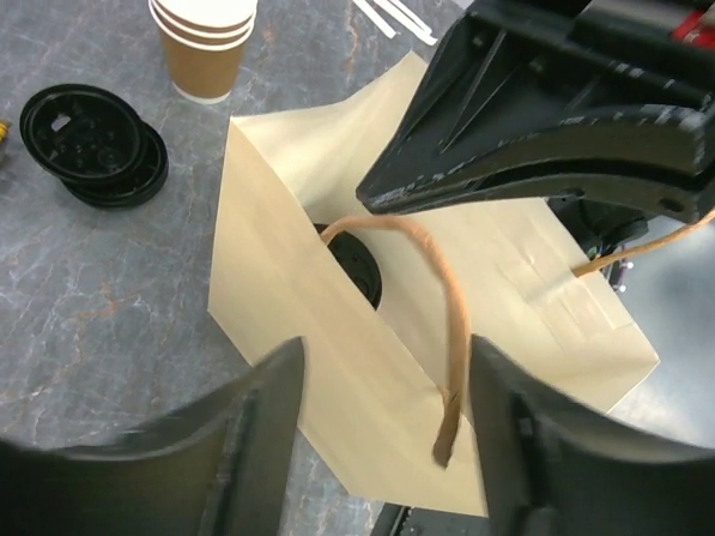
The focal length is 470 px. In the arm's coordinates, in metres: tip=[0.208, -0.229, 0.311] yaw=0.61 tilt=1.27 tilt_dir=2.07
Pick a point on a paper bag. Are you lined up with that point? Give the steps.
Paper bag: pixel (296, 164)
Where the gripper would land, going straight down: (276, 428)
Error right in the picture ≈ -0.029 m, after correcting for the viewing angle (in raw pixels, the point is right of the landing spot)
Error up in the picture ≈ 0.087 m
Picture right, in the arm's axes = (cos(yaw), sin(yaw)) = (cos(0.61), sin(0.61)) = (0.820, 0.573)
Picture up, in the arm's axes = (-sin(yaw), cos(yaw)) = (-0.573, 0.820)
Move = error right * picture right + error up * picture up = -0.029 * (0.820, 0.573) + 0.087 * (-0.573, 0.820) = (-0.074, 0.055) m
Target = tip + move = (0.208, -0.229) + (-0.074, 0.055) = (0.134, -0.174) m
Length of the move = sqrt((-0.074)^2 + 0.055^2) = 0.092 m
Lined up (within 0.02 m)? 0.092 >= 0.02, so no
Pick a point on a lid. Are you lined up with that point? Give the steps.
Lid: pixel (80, 131)
Where the gripper would land, going straight down: (276, 428)
Error right in the picture ≈ -0.193 m
Error up in the picture ≈ 0.237 m
Picture right, in the arm's axes = (cos(yaw), sin(yaw)) = (cos(0.61), sin(0.61)) = (0.820, 0.573)
Picture up, in the arm's axes = (-sin(yaw), cos(yaw)) = (-0.573, 0.820)
Move = error right * picture right + error up * picture up = -0.193 * (0.820, 0.573) + 0.237 * (-0.573, 0.820) = (-0.294, 0.084) m
Target = tip + move = (0.208, -0.229) + (-0.294, 0.084) = (-0.086, -0.145) m
Length of the move = sqrt((-0.294)^2 + 0.084^2) = 0.306 m
Lined up (within 0.02 m)? 0.306 >= 0.02, so no
